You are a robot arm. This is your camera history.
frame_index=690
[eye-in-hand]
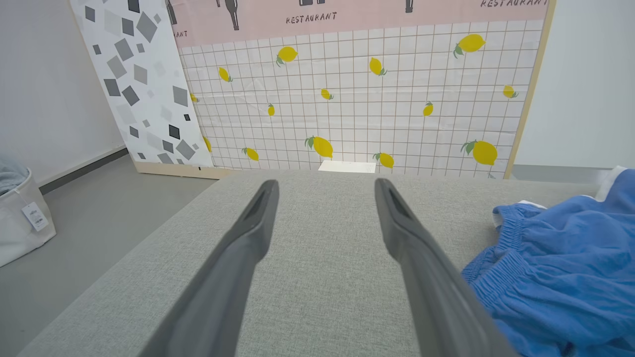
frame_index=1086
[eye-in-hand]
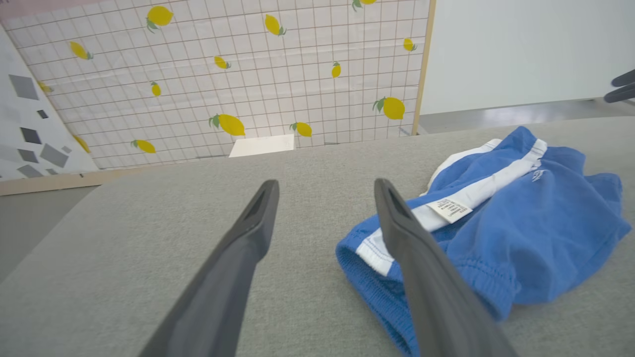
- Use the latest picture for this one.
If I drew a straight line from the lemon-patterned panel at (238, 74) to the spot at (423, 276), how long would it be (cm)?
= 83.1
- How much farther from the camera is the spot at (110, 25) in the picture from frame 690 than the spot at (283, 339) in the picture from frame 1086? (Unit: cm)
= 83.0
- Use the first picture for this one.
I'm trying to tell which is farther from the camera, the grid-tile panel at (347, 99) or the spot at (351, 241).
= grid-tile panel at (347, 99)
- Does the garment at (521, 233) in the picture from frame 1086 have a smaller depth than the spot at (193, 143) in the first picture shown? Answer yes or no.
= Yes
